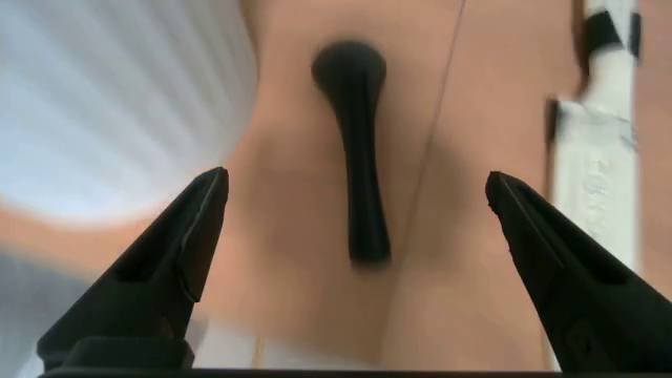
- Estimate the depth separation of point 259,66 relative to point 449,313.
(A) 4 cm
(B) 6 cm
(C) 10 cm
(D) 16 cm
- (B) 6 cm
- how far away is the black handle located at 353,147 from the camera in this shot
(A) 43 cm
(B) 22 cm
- (B) 22 cm
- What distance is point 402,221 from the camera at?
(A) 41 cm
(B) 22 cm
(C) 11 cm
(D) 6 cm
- (B) 22 cm
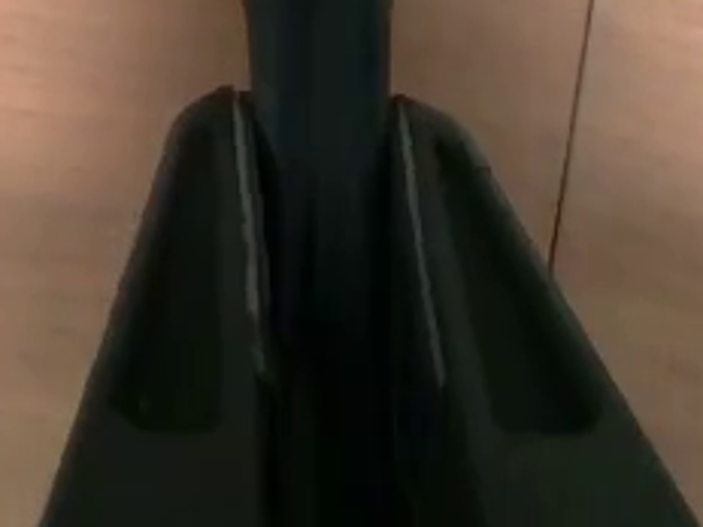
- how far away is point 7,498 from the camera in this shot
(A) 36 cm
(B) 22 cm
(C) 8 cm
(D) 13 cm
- (D) 13 cm
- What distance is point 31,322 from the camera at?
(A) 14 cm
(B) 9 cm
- (A) 14 cm
